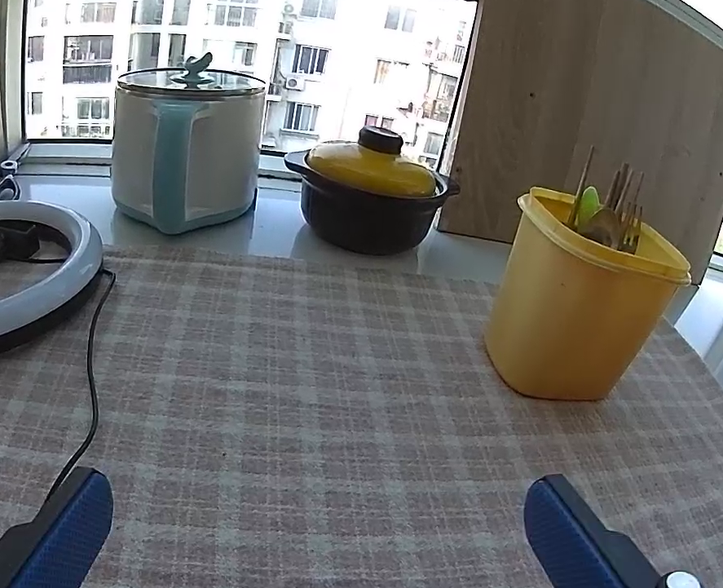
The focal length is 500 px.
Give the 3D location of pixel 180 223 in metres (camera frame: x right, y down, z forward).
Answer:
(-0.175, -0.071, 0.465)

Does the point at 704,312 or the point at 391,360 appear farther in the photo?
the point at 704,312

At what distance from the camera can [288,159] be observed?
53.1cm

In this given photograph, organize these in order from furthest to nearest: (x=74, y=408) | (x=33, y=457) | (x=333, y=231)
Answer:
1. (x=333, y=231)
2. (x=74, y=408)
3. (x=33, y=457)

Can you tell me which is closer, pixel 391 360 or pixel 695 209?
pixel 391 360

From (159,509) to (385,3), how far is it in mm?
661

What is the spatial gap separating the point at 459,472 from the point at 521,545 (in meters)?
0.07

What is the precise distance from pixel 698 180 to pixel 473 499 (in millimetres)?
715

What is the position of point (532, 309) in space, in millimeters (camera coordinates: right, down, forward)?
(130, 10, 365)

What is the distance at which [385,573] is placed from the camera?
235mm

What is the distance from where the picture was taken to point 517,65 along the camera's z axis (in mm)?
574

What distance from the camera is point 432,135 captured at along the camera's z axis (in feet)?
2.40

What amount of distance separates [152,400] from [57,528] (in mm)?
246

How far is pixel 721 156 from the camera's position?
679 millimetres

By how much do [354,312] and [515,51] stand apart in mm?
405

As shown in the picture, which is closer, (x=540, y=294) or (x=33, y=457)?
(x=33, y=457)

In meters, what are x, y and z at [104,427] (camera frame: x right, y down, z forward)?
(-0.156, 0.080, 0.270)

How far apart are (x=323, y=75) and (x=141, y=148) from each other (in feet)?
1.03

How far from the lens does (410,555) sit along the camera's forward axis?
0.25 m

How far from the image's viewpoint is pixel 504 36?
1.825 ft

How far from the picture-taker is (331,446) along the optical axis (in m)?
0.30

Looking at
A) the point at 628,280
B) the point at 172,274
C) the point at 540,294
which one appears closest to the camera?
the point at 628,280

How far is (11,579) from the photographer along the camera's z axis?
54 millimetres
